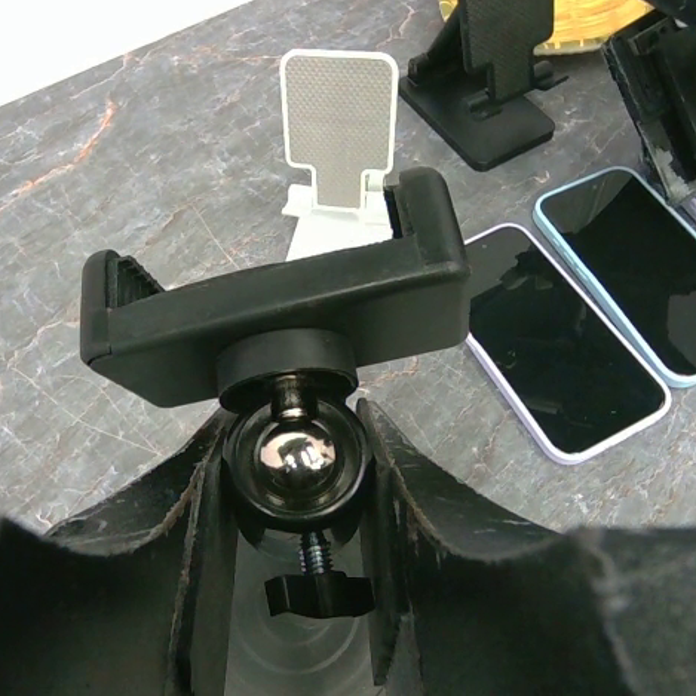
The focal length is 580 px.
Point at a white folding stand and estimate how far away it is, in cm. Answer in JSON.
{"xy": [337, 94], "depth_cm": 31.9}
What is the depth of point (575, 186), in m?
0.386
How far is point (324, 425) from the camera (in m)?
0.105
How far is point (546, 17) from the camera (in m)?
0.369
